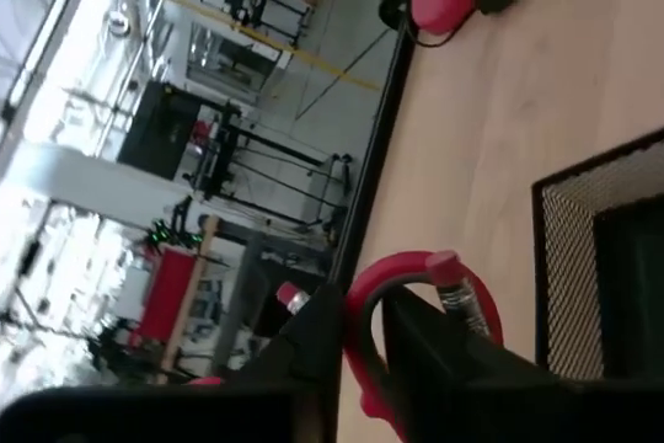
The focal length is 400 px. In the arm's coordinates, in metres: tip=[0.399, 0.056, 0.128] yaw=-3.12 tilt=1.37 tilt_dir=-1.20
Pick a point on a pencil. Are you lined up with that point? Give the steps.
Pencil: at (455, 295)
Going straight down, the gripper lands at: (654, 405)
Error right in the picture ≈ 0.024 m, after correcting for the viewing angle (in raw pixels, the point is left of the landing spot)
Error up in the picture ≈ -0.012 m, after correcting for the viewing angle (in raw pixels, the point is above the landing spot)
Picture right, in the arm's axes = (cos(yaw), sin(yaw)) = (cos(-3.12), sin(-3.12)) = (-1.000, -0.022)
Picture up, in the arm's axes = (-sin(yaw), cos(yaw)) = (0.022, -1.000)
Move = error right × picture right + error up × picture up = 0.024 × (-1.000, -0.022) + (-0.012) × (0.022, -1.000) = (-0.024, 0.011) m
Target = tip + move = (0.399, 0.056) + (-0.024, 0.011) = (0.375, 0.067) m
Length of the move = √((-0.024)² + 0.011²) = 0.026 m
Lined up (within 0.02 m)? 0.026 ≥ 0.02, so no
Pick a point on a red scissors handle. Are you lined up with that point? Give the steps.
Red scissors handle: at (418, 277)
Going straight down, the gripper lands at: (654, 405)
Error right in the picture ≈ 0.018 m, after correcting for the viewing angle (in raw pixels, the point is left of the landing spot)
Error up in the picture ≈ -0.004 m
Picture right, in the arm's axes = (cos(yaw), sin(yaw)) = (cos(-3.12), sin(-3.12)) = (-1.000, -0.022)
Picture up, in the arm's axes = (-sin(yaw), cos(yaw)) = (0.022, -1.000)
Move = error right × picture right + error up × picture up = 0.018 × (-1.000, -0.022) + (-0.004) × (0.022, -1.000) = (-0.018, 0.004) m
Target = tip + move = (0.399, 0.056) + (-0.018, 0.004) = (0.381, 0.060) m
Length of the move = √((-0.018)² + 0.004²) = 0.018 m
Lined up (within 0.02 m)? 0.018 < 0.02, so yes
